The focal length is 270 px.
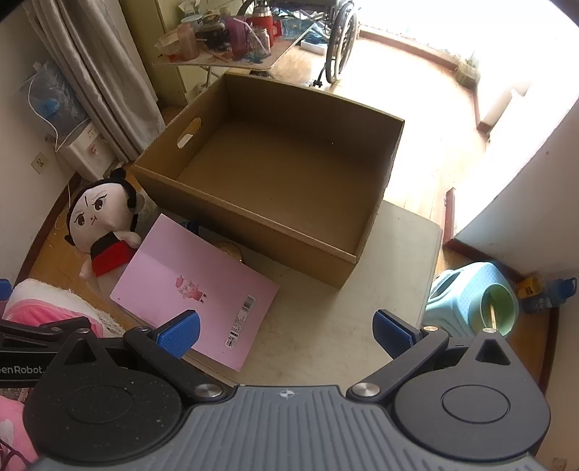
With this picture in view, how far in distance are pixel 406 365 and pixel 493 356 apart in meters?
0.04

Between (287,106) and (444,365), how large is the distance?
50.3cm

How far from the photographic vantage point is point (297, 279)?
1.351 ft

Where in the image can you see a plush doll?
(103, 225)

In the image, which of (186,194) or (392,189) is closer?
(186,194)

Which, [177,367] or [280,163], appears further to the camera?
[280,163]

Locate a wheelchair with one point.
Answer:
[340,39]

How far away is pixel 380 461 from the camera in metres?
0.04

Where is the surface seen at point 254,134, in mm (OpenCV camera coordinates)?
(-63, -234, 527)

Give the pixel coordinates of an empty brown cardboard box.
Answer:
(253, 217)

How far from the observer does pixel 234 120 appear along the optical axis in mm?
546

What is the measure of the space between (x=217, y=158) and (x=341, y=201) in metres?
0.25

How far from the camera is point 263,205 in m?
0.46

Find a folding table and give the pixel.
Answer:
(231, 58)

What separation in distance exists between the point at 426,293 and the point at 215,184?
0.40m

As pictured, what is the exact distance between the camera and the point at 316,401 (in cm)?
5.5

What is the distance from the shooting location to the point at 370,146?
18.11 inches

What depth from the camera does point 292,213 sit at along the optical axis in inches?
17.69

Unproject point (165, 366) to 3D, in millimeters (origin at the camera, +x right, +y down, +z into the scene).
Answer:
(-34, 33, 66)

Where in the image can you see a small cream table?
(347, 319)

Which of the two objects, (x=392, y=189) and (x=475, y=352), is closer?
(x=475, y=352)

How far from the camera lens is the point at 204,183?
0.48 m

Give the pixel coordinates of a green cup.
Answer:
[498,308]
